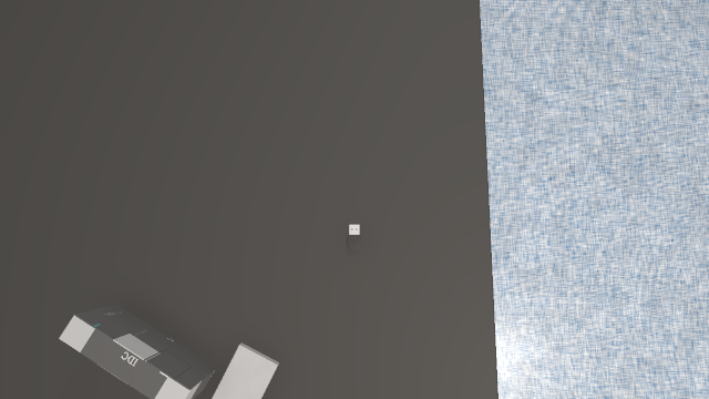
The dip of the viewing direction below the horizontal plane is 83 deg.
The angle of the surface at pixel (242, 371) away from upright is 90 deg.
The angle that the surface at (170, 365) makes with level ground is 90 deg.
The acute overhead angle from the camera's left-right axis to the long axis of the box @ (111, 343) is 31 deg.
